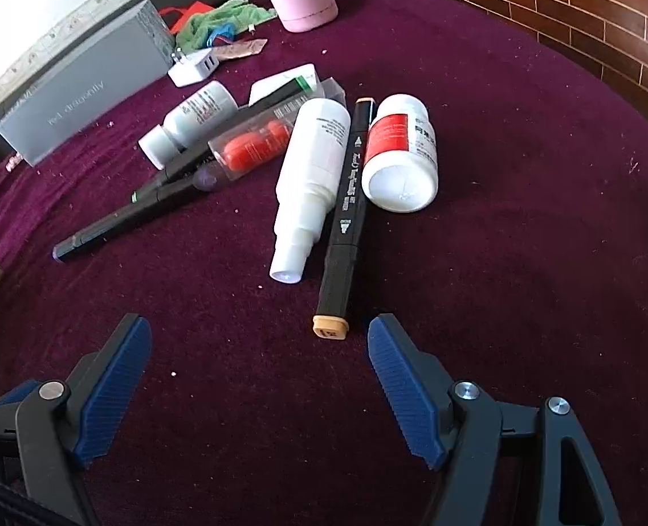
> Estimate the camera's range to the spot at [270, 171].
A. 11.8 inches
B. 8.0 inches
B
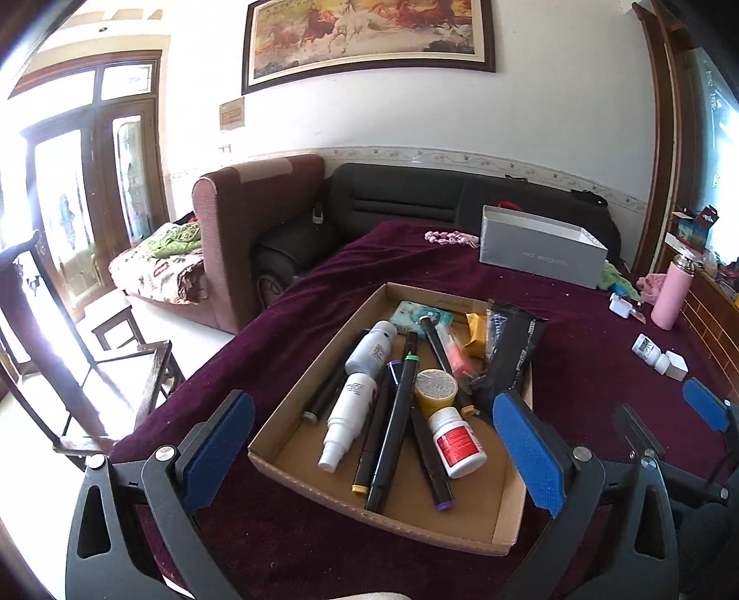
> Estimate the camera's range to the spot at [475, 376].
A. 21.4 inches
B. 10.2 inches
B
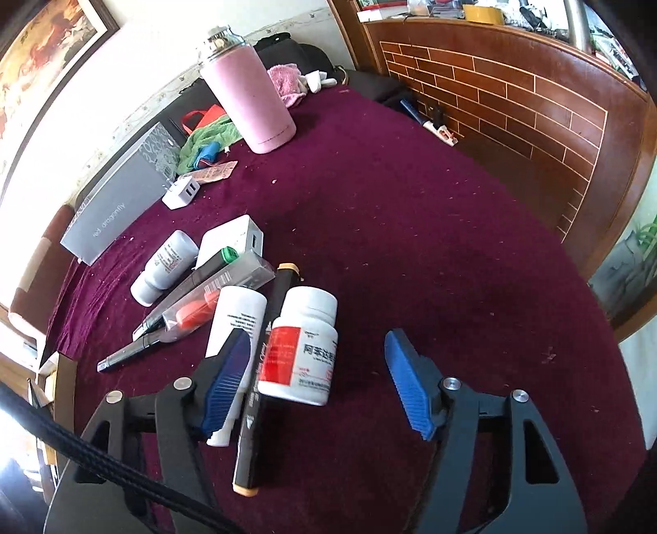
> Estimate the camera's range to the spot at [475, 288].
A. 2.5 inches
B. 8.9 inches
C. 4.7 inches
C
